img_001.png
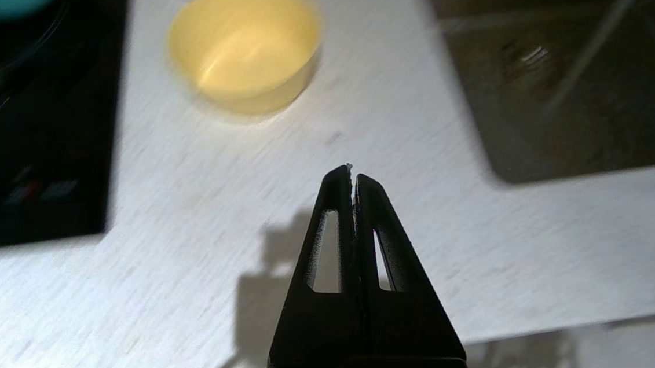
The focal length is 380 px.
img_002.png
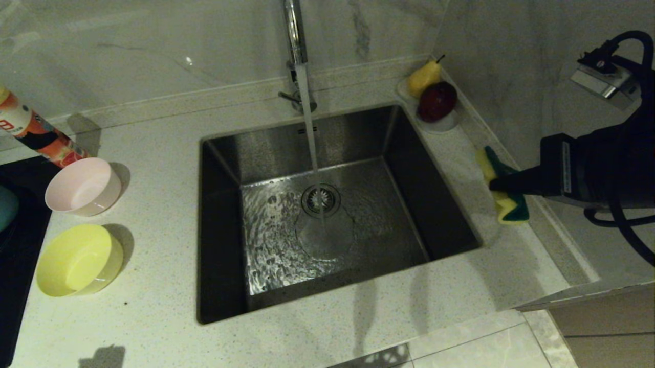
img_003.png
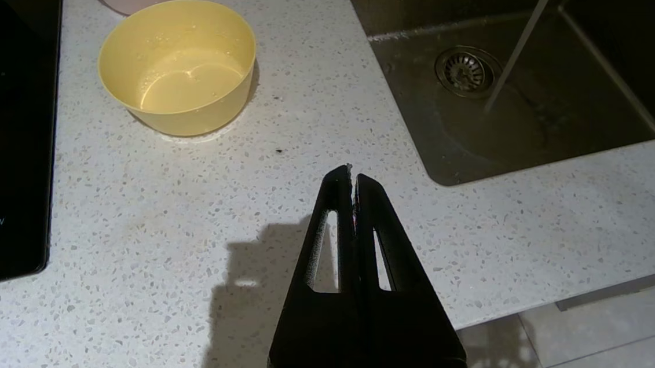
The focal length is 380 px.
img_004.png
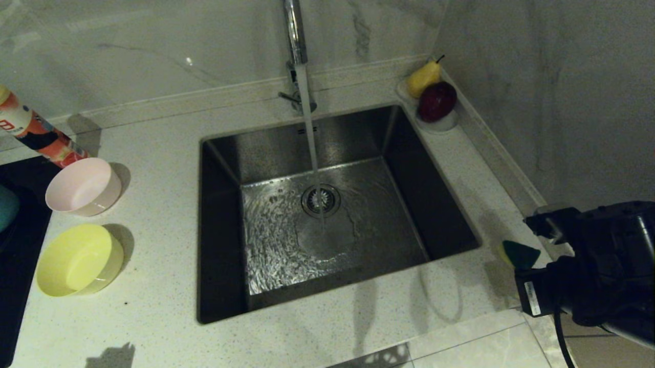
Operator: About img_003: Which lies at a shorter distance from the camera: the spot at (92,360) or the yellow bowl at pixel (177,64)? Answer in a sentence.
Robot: It's the spot at (92,360).
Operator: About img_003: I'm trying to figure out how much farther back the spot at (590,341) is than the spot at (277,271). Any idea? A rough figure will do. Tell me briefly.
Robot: Approximately 68 cm.
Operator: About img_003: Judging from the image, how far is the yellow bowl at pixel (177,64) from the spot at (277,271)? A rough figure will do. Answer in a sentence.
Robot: It comes to 22 cm.
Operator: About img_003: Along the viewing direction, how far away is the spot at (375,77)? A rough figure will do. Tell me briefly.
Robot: Maybe 36 cm.
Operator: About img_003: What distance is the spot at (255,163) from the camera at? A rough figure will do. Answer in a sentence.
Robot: It's about 32 cm away.
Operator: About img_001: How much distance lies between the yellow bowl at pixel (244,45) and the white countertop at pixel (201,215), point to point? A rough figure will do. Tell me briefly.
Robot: Around 17 cm.
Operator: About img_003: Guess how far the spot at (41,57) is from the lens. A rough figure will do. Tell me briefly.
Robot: 35 cm.
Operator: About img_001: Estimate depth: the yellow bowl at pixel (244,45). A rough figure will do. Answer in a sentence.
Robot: It's about 36 cm away.
